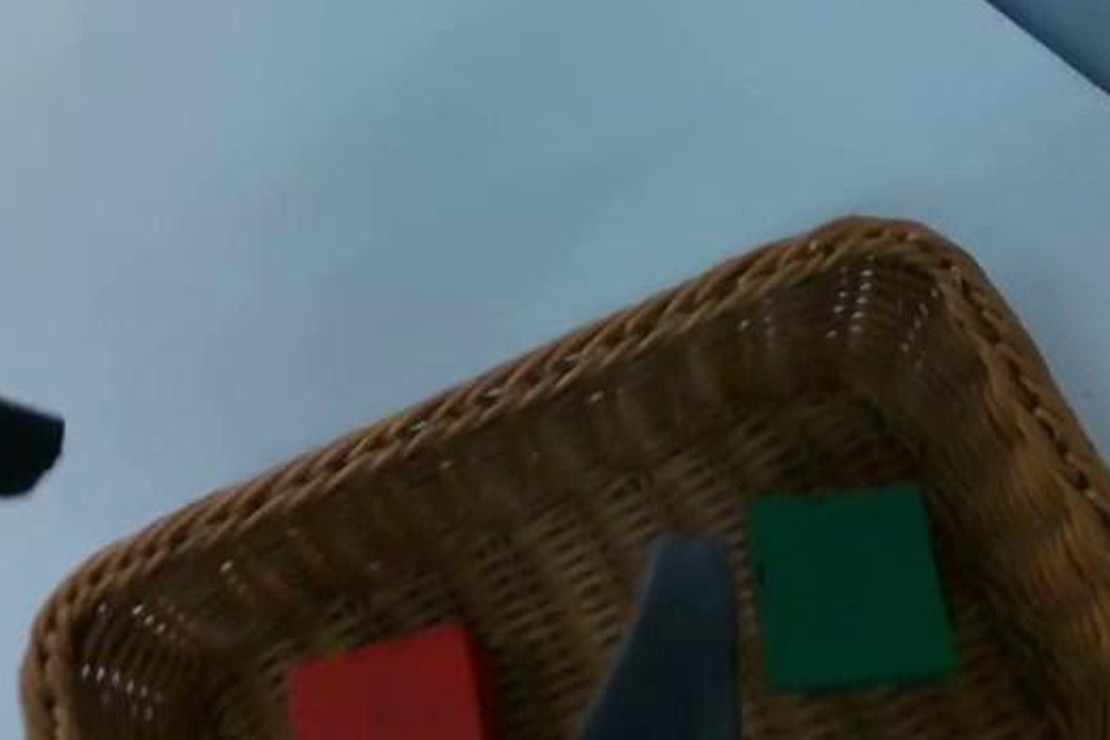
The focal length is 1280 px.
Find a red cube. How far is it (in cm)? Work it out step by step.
Location: (385, 690)
Endpoints: (290, 682), (478, 682)
Span in the image = 478 − 290 = 188 px
Physical span ≈ 5.1 cm
Distance = focal length × physical span / span in the image = 1280 × 5.1 / 188 = 34.7 cm
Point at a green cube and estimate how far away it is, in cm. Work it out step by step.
Location: (848, 584)
Endpoints: (839, 492), (862, 685)
Span in the image = √((862 − 839)² + (685 − 492)²) = 194 px
Physical span ≈ 5.0 cm
Distance = focal length × physical span / span in the image = 1280 × 5.0 / 194 = 33.0 cm
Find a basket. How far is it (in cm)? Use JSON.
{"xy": [561, 381], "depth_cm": 37.2}
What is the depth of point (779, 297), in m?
0.383
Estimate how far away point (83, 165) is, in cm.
47.9
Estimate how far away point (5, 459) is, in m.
0.177
